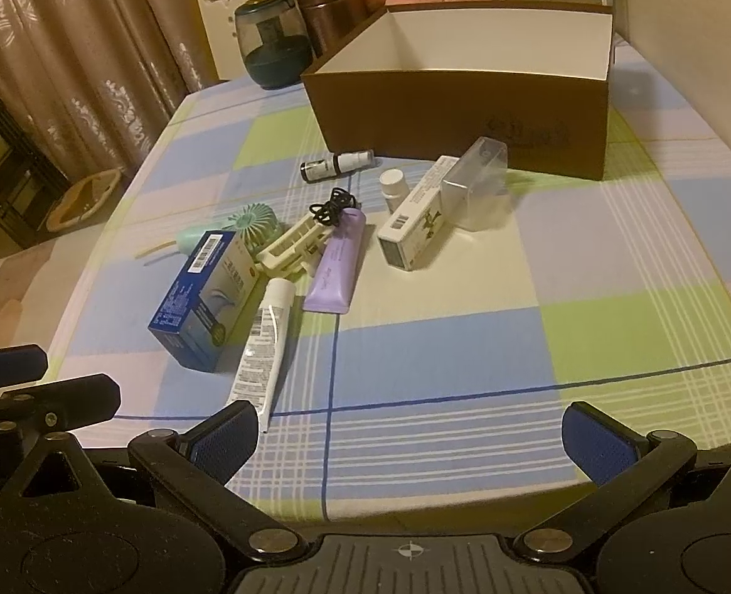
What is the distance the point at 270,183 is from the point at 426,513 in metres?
0.439

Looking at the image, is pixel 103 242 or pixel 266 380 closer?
pixel 266 380

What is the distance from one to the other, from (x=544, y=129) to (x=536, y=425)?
0.933 feet

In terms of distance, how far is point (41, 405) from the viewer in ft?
0.462

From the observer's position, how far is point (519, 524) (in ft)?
0.941

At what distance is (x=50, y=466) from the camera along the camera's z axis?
6.9 centimetres

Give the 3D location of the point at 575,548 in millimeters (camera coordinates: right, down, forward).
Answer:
(28, 35, 53)

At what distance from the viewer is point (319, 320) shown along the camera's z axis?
0.419m

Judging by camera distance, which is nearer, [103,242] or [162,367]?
[162,367]

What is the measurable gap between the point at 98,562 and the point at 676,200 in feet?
1.654

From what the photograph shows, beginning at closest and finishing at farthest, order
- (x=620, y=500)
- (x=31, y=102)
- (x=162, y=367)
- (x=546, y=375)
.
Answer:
(x=620, y=500)
(x=546, y=375)
(x=162, y=367)
(x=31, y=102)

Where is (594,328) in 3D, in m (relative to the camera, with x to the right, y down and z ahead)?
(0.178, 0.025, 0.335)

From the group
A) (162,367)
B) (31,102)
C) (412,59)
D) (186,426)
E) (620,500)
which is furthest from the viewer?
(31,102)

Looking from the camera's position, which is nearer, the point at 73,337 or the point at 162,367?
the point at 162,367

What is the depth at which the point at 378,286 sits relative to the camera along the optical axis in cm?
42.4

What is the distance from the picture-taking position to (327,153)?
0.592 meters

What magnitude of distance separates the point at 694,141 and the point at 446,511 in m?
0.492

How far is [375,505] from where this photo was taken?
0.984 feet

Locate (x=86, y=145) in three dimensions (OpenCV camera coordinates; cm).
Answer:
(-134.4, -70.5, 187.0)

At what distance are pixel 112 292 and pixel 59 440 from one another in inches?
20.49

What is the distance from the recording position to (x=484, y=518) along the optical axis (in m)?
0.288

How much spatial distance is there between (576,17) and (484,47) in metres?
0.149

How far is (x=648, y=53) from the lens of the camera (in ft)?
1.859
